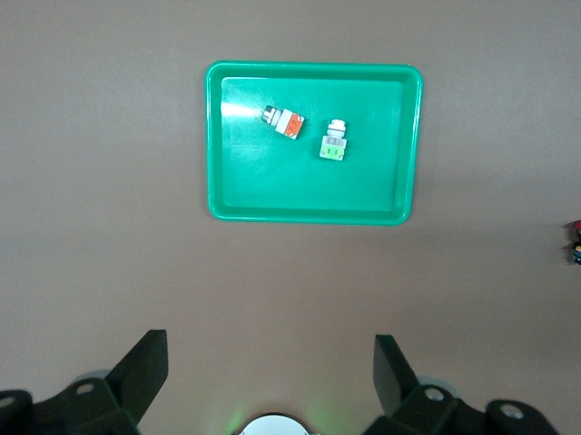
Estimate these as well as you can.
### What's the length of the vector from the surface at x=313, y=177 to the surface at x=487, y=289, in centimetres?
Approximately 38.0 cm

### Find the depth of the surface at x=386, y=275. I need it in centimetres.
Approximately 63.5 cm

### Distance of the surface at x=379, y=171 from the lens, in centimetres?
Approximately 59.3 cm

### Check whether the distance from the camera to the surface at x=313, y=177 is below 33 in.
Yes

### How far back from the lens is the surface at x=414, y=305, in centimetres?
Approximately 64.8 cm

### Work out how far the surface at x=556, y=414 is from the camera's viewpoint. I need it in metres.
Approximately 0.698 m

